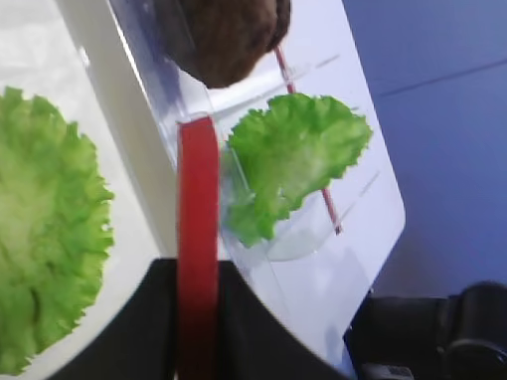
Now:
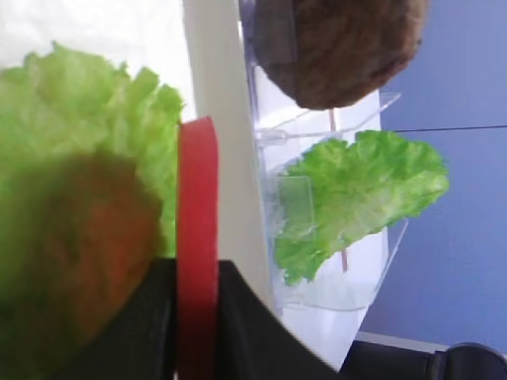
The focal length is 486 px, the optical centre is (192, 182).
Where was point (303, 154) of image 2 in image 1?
[232, 129]
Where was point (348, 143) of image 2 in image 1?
[263, 111]
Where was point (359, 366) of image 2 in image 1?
[372, 315]
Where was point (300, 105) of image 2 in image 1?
[208, 88]
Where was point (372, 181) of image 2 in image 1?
[293, 140]
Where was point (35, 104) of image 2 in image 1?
out of view
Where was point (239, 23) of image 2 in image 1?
[119, 33]
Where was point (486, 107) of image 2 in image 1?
[492, 46]
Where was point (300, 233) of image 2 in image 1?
[246, 198]
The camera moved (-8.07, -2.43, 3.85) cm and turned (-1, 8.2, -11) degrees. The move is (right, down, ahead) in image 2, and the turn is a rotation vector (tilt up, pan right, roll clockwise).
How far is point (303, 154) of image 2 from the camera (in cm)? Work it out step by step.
Same point in image 1: (232, 129)
Lens distortion: small
Corrected for the turn = (232, 129) rotated by (1, -8.2, 11) degrees = (173, 123)
Shift in x = 173 − 303 = -130 px
Pixels from centre = 173 − 192 = -19 px
Depth = (focal length × move right − pixels from centre × move ahead) ÷ shift = (486 × (-8.07) − (-19) × 3.85) ÷ (-130) = (-3922.02 − (-73.15)) ÷ (-130) = -3848.87 ÷ (-130) = 29.6 cm
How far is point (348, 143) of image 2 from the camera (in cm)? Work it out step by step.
Same point in image 1: (263, 111)
Lens distortion: small
Corrected for the turn = (263, 111) rotated by (1, -8.2, 11) degrees = (206, 111)
Shift in x = 206 − 348 = -142 px
Pixels from centre = 206 − 192 = 14 px
Depth = (focal length × move right − pixels from centre × move ahead) ÷ shift = (486 × (-8.07) − 14 × 3.85) ÷ (-142) = (-3922.02 − 53.9) ÷ (-142) = -3975.92 ÷ (-142) = 28.0 cm
